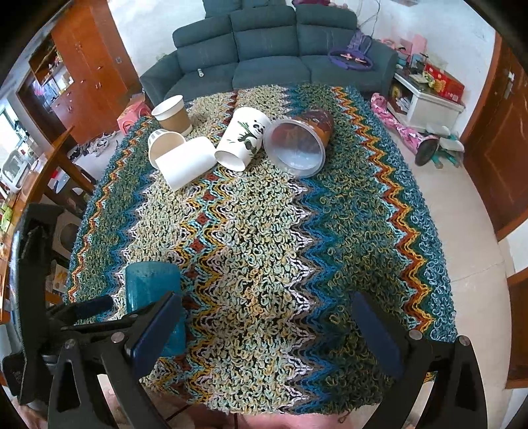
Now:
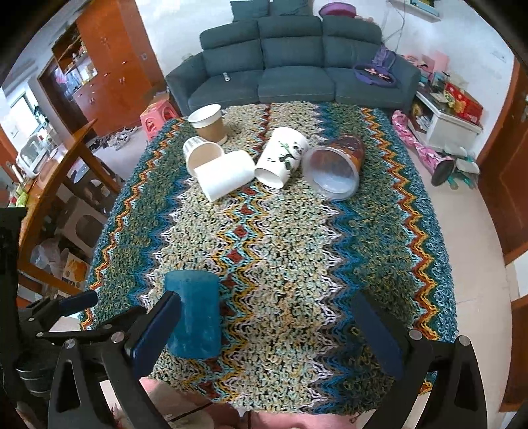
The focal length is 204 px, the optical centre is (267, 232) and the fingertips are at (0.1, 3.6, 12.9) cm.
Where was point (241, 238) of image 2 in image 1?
[203, 225]
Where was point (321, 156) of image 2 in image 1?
[285, 133]
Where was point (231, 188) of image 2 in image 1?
[193, 176]
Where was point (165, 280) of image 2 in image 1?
[126, 275]
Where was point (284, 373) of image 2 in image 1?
[257, 370]
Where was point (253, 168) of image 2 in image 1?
[213, 152]
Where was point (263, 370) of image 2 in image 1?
[234, 367]
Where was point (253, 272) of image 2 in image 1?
[216, 261]
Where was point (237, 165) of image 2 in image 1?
[198, 151]
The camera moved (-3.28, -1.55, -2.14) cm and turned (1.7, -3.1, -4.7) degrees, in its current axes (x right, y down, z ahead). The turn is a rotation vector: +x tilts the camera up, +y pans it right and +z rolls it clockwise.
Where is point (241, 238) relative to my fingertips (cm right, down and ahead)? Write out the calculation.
In image 1: (203, 225)
Lens distortion: too large to triangulate
Depth ~ 28.7 cm
Right of the camera = (x - centre x) * depth / focal length = (241 - 267) * 28.7 / 204 = -3.7 cm
Down from the camera = (y - centre y) * depth / focal length = (238 - 232) * 28.7 / 204 = 0.8 cm
Offset = (right, down, depth) - fingertips = (-3.7, 0.8, 28.7) - (0.1, 3.6, 12.9) = (-3.8, -2.8, 15.8) cm
Is that point where the fingertips would close? no
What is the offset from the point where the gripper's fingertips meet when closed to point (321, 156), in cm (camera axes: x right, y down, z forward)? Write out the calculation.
In image 1: (285, 133)
Lens distortion: too large to triangulate
Depth ~ 29.9 cm
Right of the camera ~ 8.6 cm
Down from the camera ~ -12.0 cm
Offset = (right, down, depth) - fingertips = (8.6, -12.0, 29.9) - (0.1, 3.6, 12.9) = (8.5, -15.6, 17.0) cm
Is that point where the fingertips would close? no
